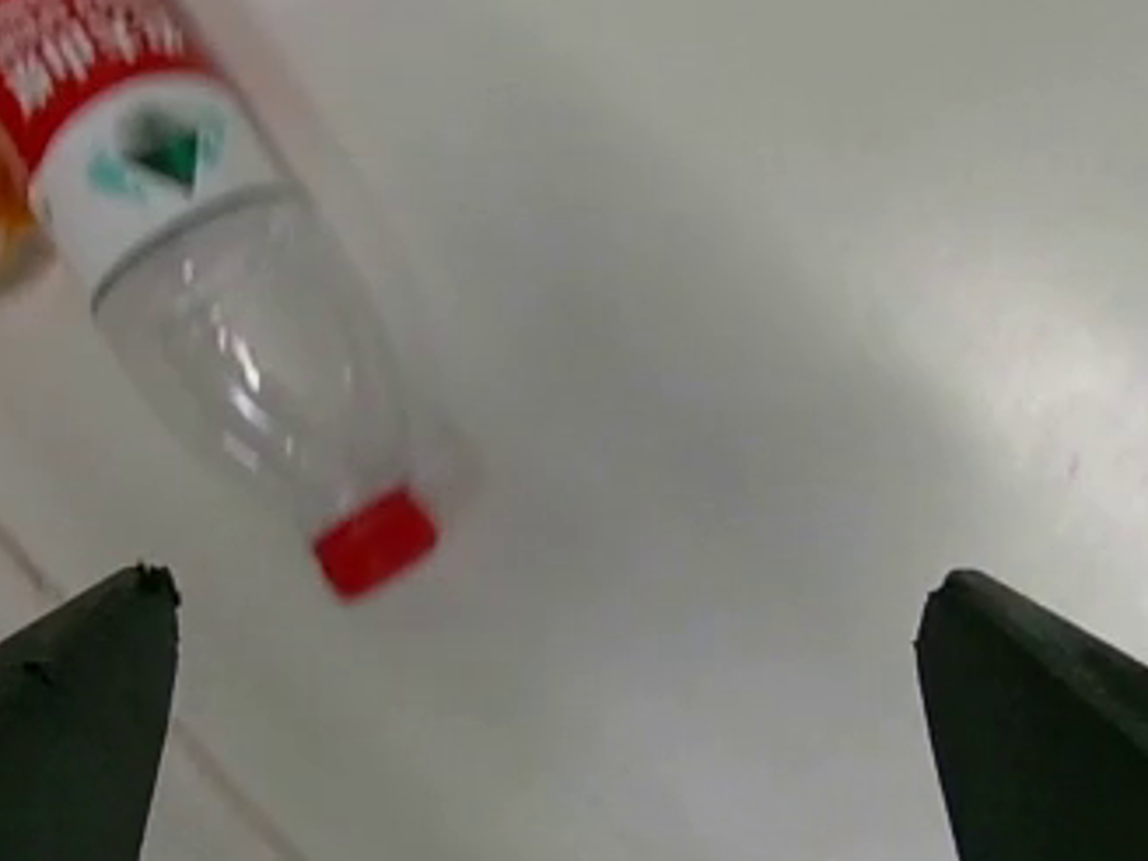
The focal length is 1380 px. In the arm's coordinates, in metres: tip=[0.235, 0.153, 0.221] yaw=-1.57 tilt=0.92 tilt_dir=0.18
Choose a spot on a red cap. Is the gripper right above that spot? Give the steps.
Red cap: pixel (386, 537)
Spot straight below the gripper: (749, 513)
Offset right in the image: about -0.091 m
Offset up in the image: about -0.005 m
Image right, in the arm's axes = (cos(yaw), sin(yaw)) = (cos(-1.57), sin(-1.57)) = (0.001, -1.000)
Image up, in the arm's axes = (-sin(yaw), cos(yaw)) = (1.000, 0.001)
Move = offset right * image right + offset up * image up = -0.091 * (0.001, -1.000) + (-0.005) * (1.000, 0.001) = (-0.005, 0.091) m
Target = tip + move = (0.235, 0.153) + (-0.005, 0.091) = (0.230, 0.244) m
Length of the move = sqrt((-0.005)^2 + 0.091^2) = 0.091 m
Lined up (within 0.02 m)? 0.091 >= 0.02, so no
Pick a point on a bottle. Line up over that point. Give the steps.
Bottle: pixel (232, 302)
Spot straight below the gripper: (749, 513)
Offset right in the image: about -0.129 m
Offset up in the image: about 0.056 m
Image right, in the arm's axes = (cos(yaw), sin(yaw)) = (cos(-1.57), sin(-1.57)) = (0.001, -1.000)
Image up, in the arm's axes = (-sin(yaw), cos(yaw)) = (1.000, 0.001)
Move = offset right * image right + offset up * image up = -0.129 * (0.001, -1.000) + 0.056 * (1.000, 0.001) = (0.056, 0.129) m
Target = tip + move = (0.235, 0.153) + (0.056, 0.129) = (0.291, 0.282) m
Length of the move = sqrt(0.056^2 + 0.129^2) = 0.141 m
Lined up before moving (within 0.02 m)? 0.141 >= 0.02, so no
